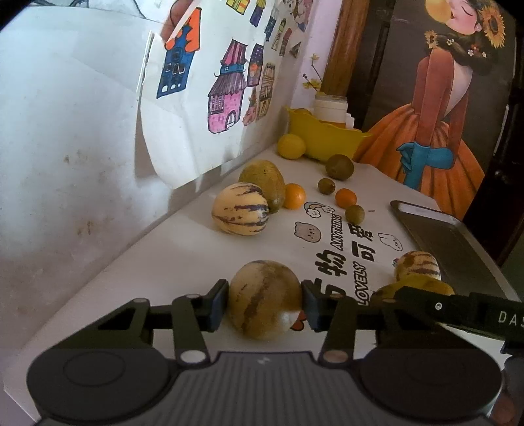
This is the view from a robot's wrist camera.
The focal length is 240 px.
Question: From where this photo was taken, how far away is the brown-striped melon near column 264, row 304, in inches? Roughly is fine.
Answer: about 5 in

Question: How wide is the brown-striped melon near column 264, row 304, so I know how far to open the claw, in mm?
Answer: about 41 mm

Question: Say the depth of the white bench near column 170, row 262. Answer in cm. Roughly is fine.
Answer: about 18 cm

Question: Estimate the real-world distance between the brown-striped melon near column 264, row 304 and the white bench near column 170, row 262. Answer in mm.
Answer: about 91 mm

